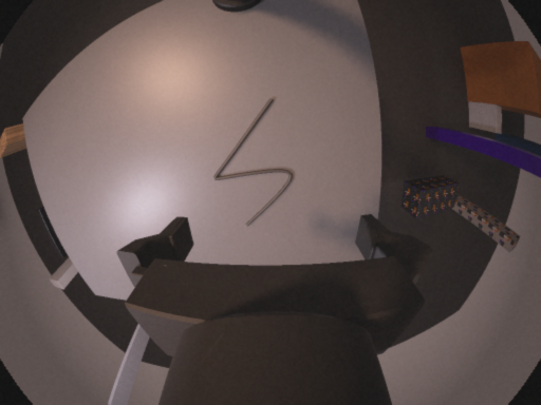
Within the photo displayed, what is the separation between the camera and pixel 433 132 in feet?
3.463

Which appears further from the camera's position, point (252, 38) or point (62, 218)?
point (62, 218)

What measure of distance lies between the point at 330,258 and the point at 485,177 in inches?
107.45

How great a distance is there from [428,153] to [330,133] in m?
1.566

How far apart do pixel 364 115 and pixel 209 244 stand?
0.385 m

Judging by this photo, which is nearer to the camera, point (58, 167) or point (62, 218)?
point (58, 167)

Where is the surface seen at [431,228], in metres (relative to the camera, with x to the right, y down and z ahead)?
(1.697, 0.273, 1.540)

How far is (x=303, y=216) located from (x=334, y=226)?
0.070 meters

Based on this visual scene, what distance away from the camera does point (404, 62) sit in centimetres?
92.9

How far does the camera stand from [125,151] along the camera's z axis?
0.962ft

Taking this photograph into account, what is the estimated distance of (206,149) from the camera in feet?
0.998

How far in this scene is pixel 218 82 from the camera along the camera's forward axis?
260 mm

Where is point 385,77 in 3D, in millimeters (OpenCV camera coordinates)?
(802, -876, 994)

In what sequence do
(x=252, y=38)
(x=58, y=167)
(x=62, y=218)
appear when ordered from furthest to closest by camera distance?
1. (x=62, y=218)
2. (x=58, y=167)
3. (x=252, y=38)

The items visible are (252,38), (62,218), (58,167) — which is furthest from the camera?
(62,218)

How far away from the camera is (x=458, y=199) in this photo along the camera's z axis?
121.3 cm

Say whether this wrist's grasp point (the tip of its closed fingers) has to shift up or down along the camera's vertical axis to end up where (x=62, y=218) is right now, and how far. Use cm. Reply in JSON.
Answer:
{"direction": "down", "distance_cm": 3.2}

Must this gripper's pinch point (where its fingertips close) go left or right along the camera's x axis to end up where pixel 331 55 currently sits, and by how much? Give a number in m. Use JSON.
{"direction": "right", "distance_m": 0.098}

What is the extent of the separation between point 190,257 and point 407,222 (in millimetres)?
1807

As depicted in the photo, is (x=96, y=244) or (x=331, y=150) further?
(x=96, y=244)

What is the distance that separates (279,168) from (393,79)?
1.370m

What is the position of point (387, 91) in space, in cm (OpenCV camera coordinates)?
(82.1, -78.4, 103.6)

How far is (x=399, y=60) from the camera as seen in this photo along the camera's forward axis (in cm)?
92.6

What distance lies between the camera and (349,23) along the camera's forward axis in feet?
0.705

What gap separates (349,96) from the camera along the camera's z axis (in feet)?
0.899

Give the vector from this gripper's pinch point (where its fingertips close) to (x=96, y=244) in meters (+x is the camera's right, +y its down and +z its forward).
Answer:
(-0.489, 0.099, 0.267)

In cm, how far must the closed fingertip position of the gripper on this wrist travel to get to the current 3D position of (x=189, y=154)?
25.8
